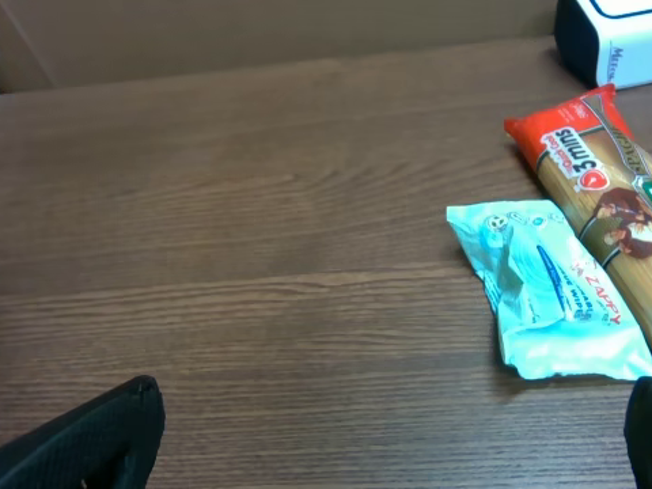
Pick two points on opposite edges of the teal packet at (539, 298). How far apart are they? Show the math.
True size ≈ 6.7 cm
Endpoints: (497, 315), (605, 272)
Size in the image = √((605 − 497)² + (315 − 272)²) = 116 px
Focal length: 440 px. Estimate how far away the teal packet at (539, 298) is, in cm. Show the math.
Distance = focal length × true size ÷ size in the image = 440 × 6.7 ÷ 116 = 25.4 cm
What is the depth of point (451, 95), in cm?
47.5
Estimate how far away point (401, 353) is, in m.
0.26
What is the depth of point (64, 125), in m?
0.52
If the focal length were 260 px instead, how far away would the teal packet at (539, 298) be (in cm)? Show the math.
Distance = focal length × true size ÷ size in the image = 260 × 6.7 ÷ 116 = 15.0 cm
